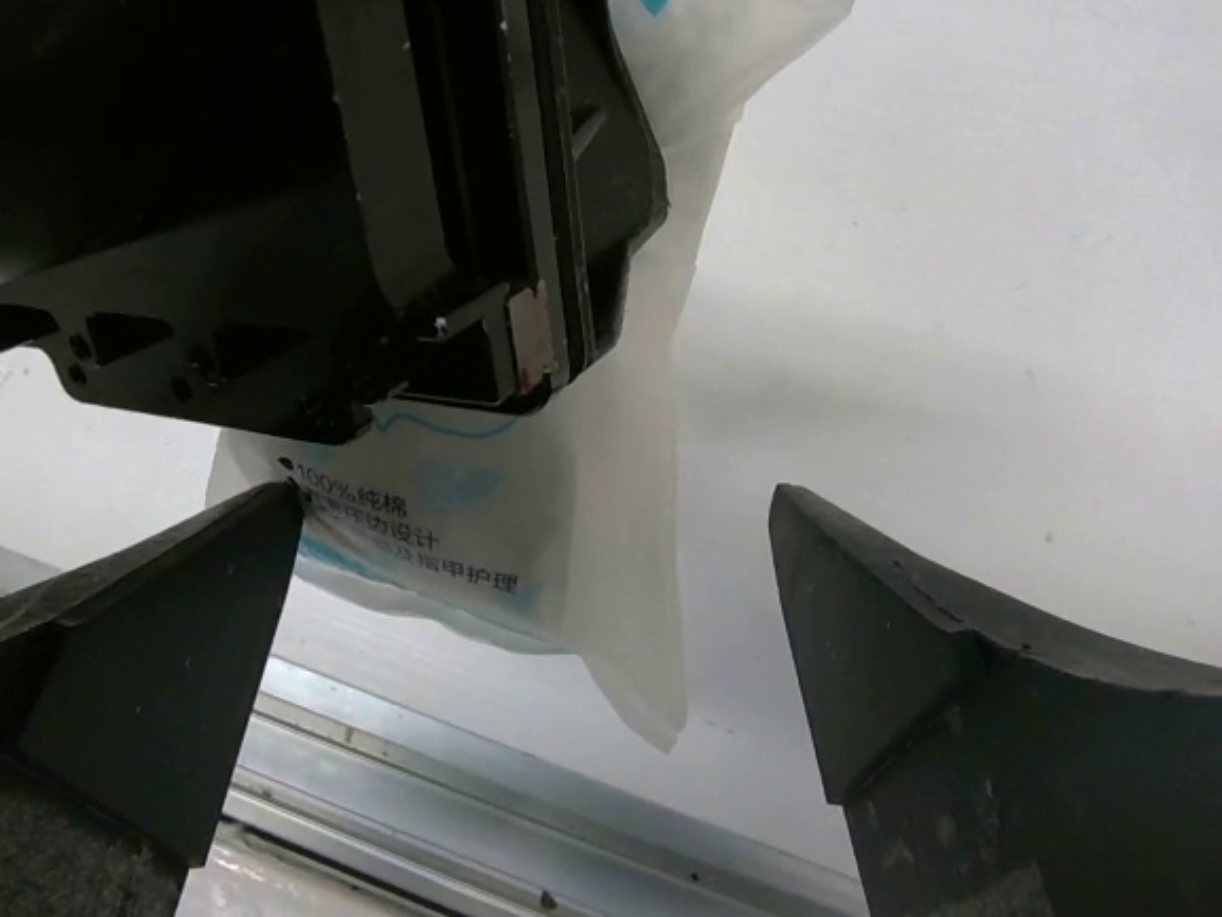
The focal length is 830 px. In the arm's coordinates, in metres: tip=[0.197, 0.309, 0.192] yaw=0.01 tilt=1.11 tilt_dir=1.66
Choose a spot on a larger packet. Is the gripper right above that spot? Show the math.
Larger packet: pixel (524, 534)
Where the gripper would land: (530, 509)
Error right in the image ≈ 0.003 m
Error up in the image ≈ -0.006 m
Image right, in the arm's axes = (cos(yaw), sin(yaw)) = (cos(0.01), sin(0.01)) = (1.000, 0.010)
Image up, in the arm's axes = (-sin(yaw), cos(yaw)) = (-0.010, 1.000)
Move = error right × image right + error up × image up = 0.003 × (1.000, 0.010) + (-0.006) × (-0.010, 1.000) = (0.003, -0.006) m
Goal = tip + move = (0.197, 0.309) + (0.003, -0.006) = (0.200, 0.303) m
Length of the move = √(0.003² + (-0.006)²) = 0.007 m
Lined up (within 0.02 m)? 0.007 < 0.02, so yes
